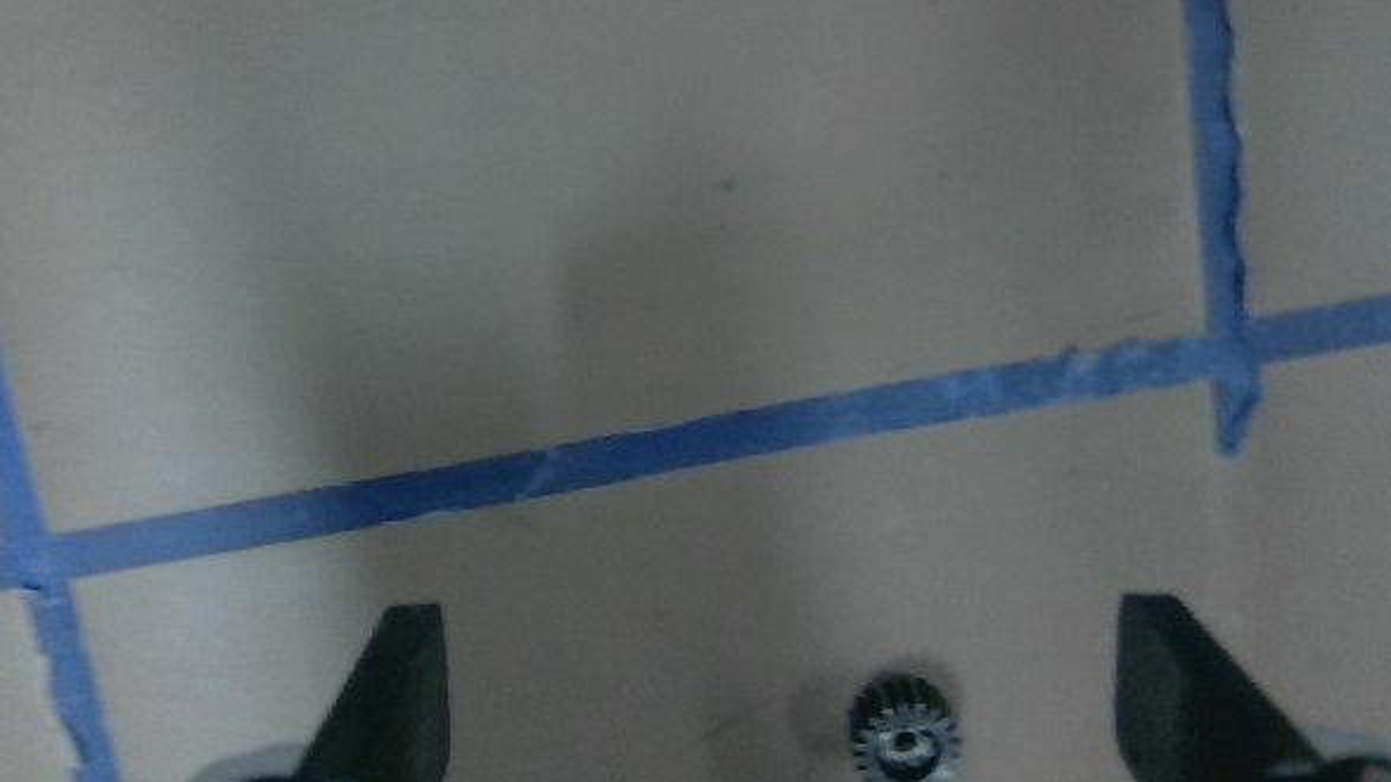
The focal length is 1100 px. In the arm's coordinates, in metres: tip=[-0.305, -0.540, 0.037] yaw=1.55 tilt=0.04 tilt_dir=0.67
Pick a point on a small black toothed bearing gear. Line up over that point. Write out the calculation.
Small black toothed bearing gear: pixel (906, 740)
Spot straight below the gripper: (746, 478)
Error right in the image ~ 0.032 m
Error up in the image ~ -0.056 m
Image right, in the arm's axes = (cos(yaw), sin(yaw)) = (cos(1.55), sin(1.55)) = (0.021, 1.000)
Image up, in the arm's axes = (-sin(yaw), cos(yaw)) = (-1.000, 0.021)
Move = error right * image right + error up * image up = 0.032 * (0.021, 1.000) + (-0.056) * (-1.000, 0.021) = (0.057, 0.031) m
Goal = tip + move = (-0.305, -0.540) + (0.057, 0.031) = (-0.248, -0.509) m
Distance to move = sqrt(0.057**2 + 0.031**2) = 0.065 m
Already lined up (within 0.02 m)? 0.065 >= 0.02, so no
